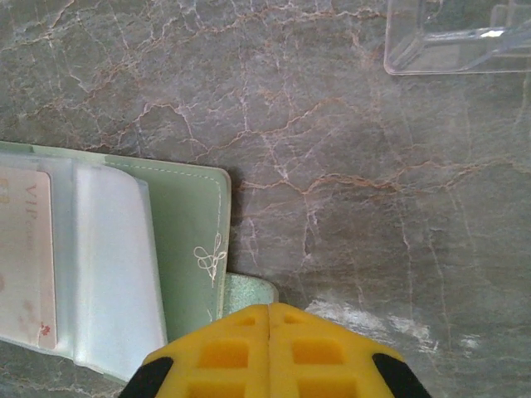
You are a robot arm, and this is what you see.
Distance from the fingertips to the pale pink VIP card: thirteen centimetres.
